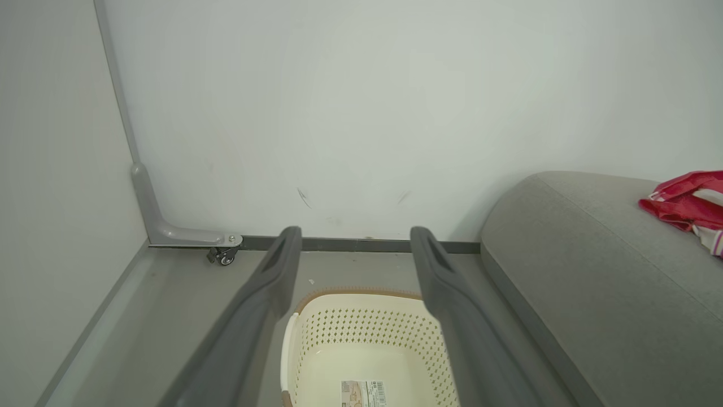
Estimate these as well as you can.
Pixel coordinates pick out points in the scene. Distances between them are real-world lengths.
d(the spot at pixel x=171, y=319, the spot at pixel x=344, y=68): 0.59 meters
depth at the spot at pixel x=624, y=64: 0.58 meters
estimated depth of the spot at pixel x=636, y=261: 0.42 meters
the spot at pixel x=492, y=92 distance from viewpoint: 0.58 meters
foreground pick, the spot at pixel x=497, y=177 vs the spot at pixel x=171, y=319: the spot at pixel x=171, y=319
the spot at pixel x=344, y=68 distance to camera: 0.52 meters
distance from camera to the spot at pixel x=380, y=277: 0.72 meters
